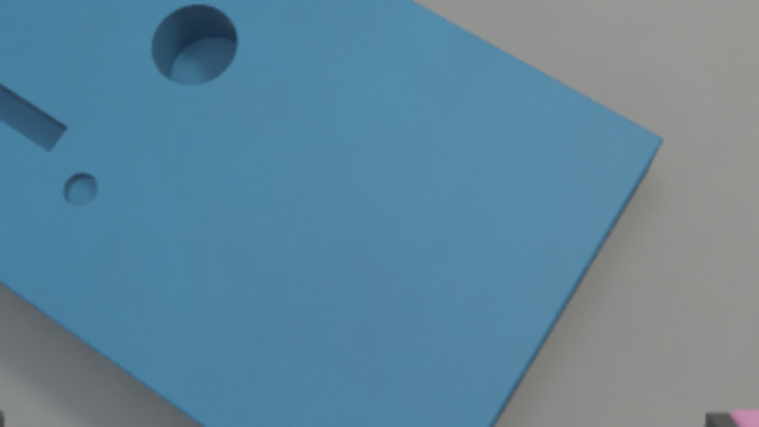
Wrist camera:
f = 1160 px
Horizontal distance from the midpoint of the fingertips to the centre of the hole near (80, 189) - 113 millimetres
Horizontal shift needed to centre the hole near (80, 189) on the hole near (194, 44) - 47 millimetres
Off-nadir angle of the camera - 16 deg
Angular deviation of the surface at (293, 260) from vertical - 90 deg
